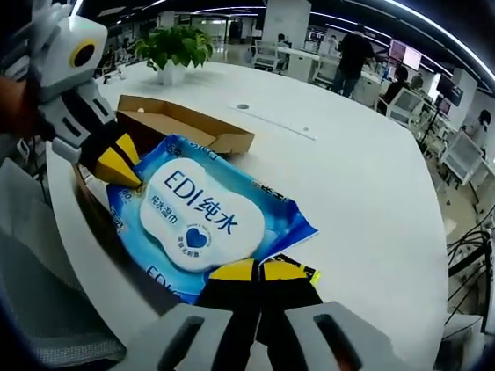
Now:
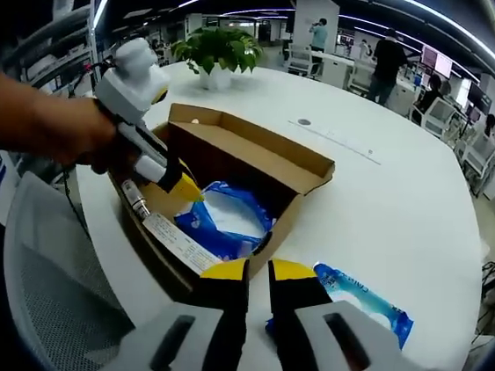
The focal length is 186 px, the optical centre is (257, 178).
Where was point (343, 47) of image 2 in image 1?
[313, 43]
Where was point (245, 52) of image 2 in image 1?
[198, 48]
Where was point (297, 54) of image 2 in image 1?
[264, 51]
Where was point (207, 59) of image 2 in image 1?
[162, 56]
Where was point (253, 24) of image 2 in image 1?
[225, 21]
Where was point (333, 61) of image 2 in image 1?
[298, 56]
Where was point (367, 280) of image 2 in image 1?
hidden
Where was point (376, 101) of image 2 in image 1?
[339, 93]
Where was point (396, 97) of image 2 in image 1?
[362, 89]
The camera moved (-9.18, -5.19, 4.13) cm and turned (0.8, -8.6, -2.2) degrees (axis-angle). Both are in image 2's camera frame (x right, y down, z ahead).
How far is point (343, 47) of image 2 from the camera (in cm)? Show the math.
In image 1: (313, 43)
Lens distortion: too large to triangulate
Estimated depth ≈ 389.9 cm
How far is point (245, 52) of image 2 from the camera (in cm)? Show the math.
In image 1: (198, 48)
Lens distortion: too large to triangulate
Estimated depth ≈ 62.8 cm
